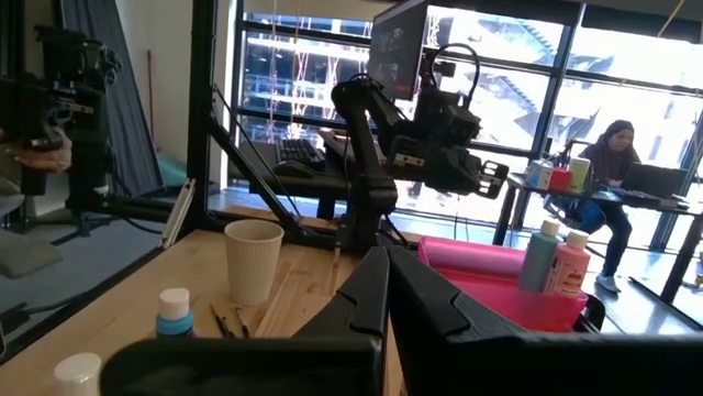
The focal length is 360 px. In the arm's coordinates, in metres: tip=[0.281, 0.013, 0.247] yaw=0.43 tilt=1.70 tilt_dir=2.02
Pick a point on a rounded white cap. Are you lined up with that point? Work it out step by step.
Rounded white cap: pixel (174, 297)
Where the gripper would land if lowered straight down: below the picture
Error right in the picture ~ -0.171 m
Error up in the picture ~ 0.212 m
Picture right, in the arm's axes = (cos(yaw), sin(yaw)) = (cos(0.43), sin(0.43)) = (0.909, 0.417)
Picture up, in the arm's axes = (-sin(yaw), cos(yaw)) = (-0.417, 0.909)
Move = error right * picture right + error up * picture up = -0.171 * (0.909, 0.417) + 0.212 * (-0.417, 0.909) = (-0.244, 0.121) m
Goal = tip + move = (0.281, 0.013) + (-0.244, 0.121) = (0.037, 0.134) m
Length of the move = sqrt((-0.244)**2 + 0.121**2) = 0.272 m
Lined up (within 0.02 m)? 0.272 >= 0.02, so no
